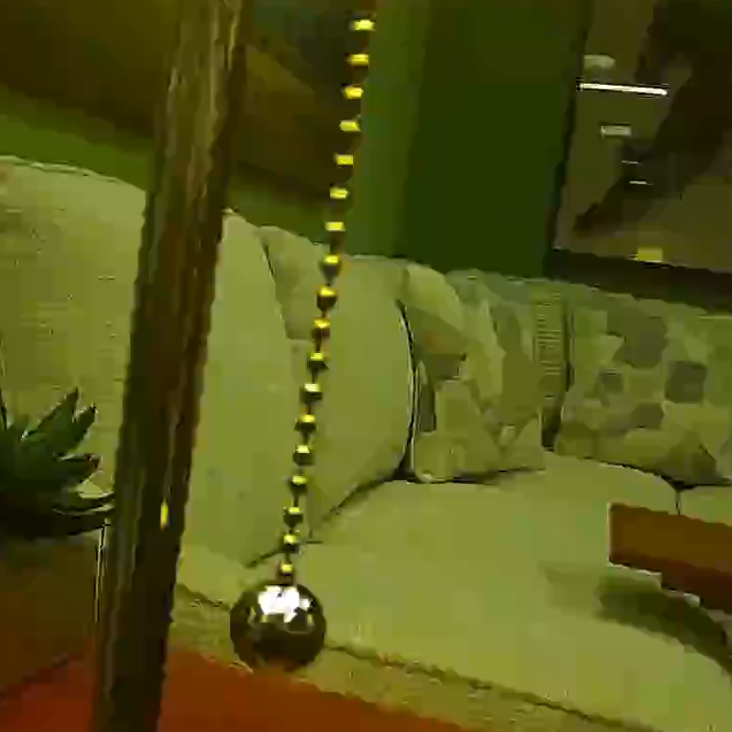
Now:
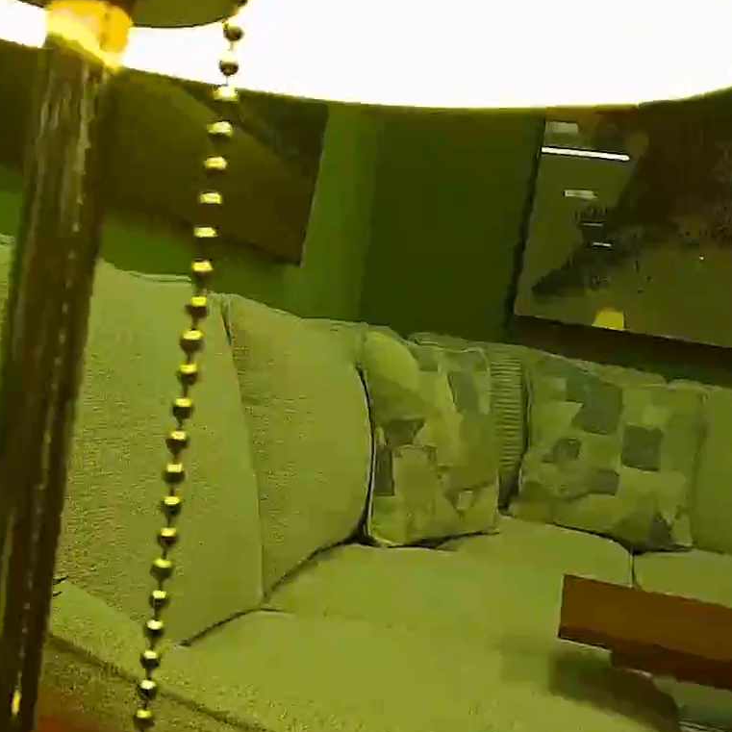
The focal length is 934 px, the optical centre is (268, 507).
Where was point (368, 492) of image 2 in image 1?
[411, 427]
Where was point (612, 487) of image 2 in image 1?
[655, 421]
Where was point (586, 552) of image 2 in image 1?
[630, 485]
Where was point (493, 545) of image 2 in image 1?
[536, 481]
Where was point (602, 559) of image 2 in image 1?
[647, 492]
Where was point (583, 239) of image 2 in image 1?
[622, 176]
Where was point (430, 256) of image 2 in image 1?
[467, 191]
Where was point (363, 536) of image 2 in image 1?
[406, 471]
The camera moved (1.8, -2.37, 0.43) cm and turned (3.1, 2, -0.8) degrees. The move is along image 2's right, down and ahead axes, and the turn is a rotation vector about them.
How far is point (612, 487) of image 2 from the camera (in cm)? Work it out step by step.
Match in image 1: (655, 421)
Lens distortion: small
Without the rotation = (655, 421) rotated by (-3.1, -2, 0.8) degrees = (617, 478)
Parallax in y = 478 - 487 = -9 px, too small to triangulate
Depth by eye: about 223.5 cm
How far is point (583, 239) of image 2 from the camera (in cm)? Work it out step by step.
Match in image 1: (622, 176)
Lens distortion: too large to triangulate
Depth by eye: about 272.6 cm
